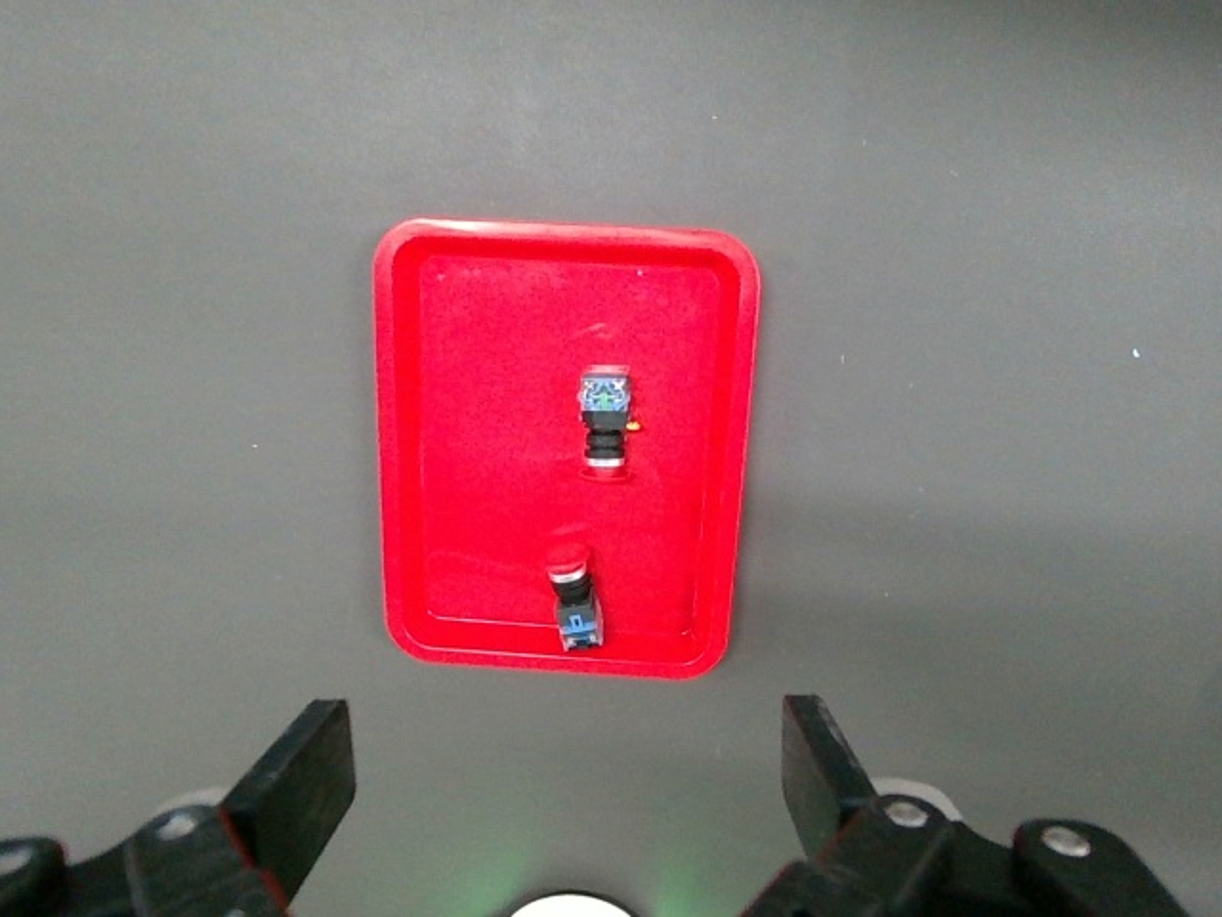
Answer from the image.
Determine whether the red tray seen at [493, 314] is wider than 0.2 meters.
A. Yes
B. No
A.
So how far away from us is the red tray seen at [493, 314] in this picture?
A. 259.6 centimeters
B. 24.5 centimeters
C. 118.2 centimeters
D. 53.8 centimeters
D.
